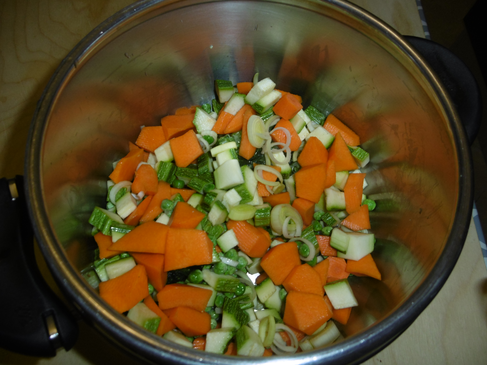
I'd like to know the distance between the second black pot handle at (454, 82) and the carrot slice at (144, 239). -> Going straight from the second black pot handle at (454, 82) to the carrot slice at (144, 239) covers 0.21 m.
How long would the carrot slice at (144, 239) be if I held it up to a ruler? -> The longest visible dimension of the carrot slice at (144, 239) is 0.03 m.
